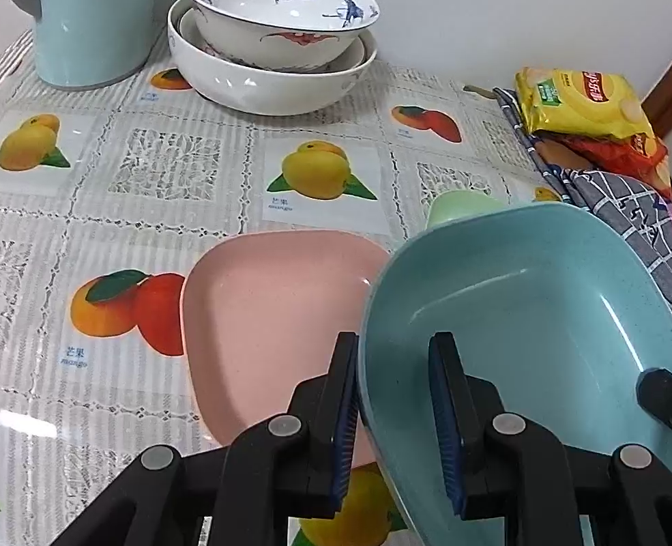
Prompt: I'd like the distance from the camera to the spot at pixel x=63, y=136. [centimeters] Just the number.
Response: 27.5

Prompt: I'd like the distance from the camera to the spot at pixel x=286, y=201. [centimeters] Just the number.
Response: 29.8

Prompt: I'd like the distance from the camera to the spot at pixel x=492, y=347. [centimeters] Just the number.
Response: 14.9

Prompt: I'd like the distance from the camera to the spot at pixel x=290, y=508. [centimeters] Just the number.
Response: 6.9

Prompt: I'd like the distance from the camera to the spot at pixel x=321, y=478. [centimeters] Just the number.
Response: 7.1

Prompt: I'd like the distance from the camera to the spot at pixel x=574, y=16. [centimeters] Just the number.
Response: 43.7

